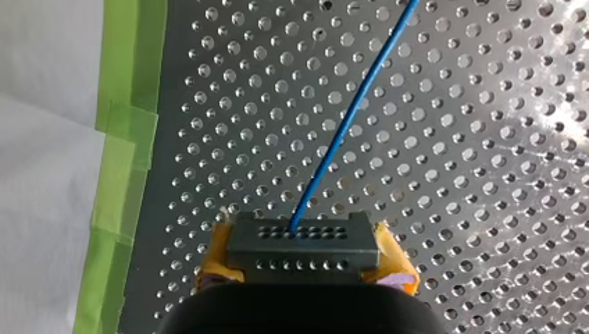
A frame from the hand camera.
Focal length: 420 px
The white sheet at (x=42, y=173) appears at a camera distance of 357 mm.
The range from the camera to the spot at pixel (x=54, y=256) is 372 mm.
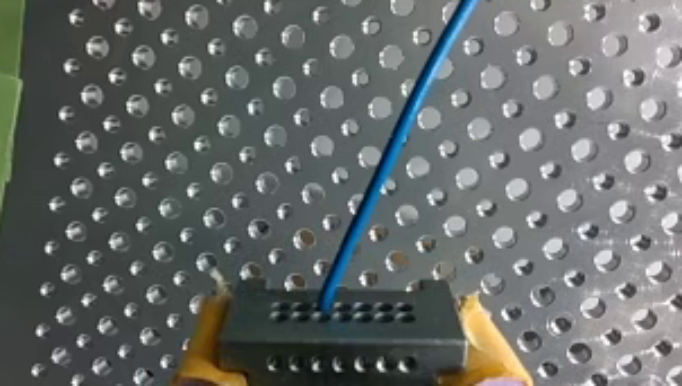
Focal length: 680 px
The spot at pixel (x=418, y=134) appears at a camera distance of 273 mm.
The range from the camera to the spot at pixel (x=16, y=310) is 309 mm.
